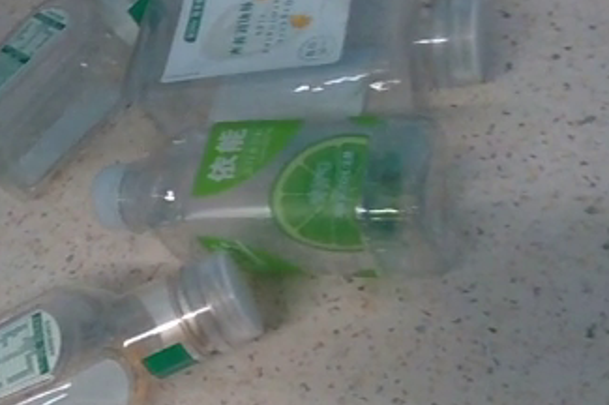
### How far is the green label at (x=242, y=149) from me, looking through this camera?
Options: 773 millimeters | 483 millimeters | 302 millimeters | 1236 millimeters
302 millimeters

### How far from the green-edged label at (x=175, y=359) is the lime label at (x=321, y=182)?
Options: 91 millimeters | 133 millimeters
91 millimeters

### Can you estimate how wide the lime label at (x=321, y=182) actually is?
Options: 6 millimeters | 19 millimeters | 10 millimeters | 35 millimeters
35 millimeters

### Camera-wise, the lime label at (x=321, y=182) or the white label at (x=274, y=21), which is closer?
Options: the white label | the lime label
the lime label

